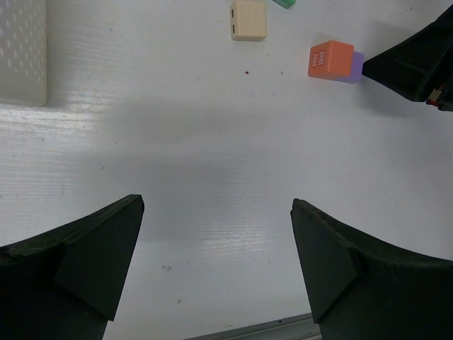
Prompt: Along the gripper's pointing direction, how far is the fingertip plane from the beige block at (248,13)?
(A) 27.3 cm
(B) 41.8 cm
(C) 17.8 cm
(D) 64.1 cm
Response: (C) 17.8 cm

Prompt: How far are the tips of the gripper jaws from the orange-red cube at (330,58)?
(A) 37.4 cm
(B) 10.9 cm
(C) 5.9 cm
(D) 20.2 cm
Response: (D) 20.2 cm

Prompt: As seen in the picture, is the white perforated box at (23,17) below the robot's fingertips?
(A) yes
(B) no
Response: (B) no

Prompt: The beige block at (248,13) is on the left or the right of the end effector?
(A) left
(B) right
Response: (B) right

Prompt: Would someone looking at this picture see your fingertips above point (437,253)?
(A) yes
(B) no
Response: (A) yes

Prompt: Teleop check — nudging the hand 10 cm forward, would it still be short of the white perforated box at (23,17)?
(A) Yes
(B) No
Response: (B) No

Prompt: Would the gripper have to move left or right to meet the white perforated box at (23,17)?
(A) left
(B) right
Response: (A) left

